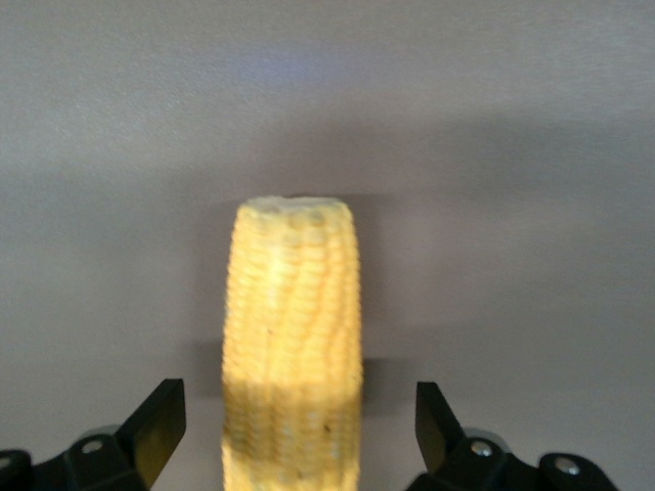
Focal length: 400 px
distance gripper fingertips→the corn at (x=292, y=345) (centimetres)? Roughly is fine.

6 cm.

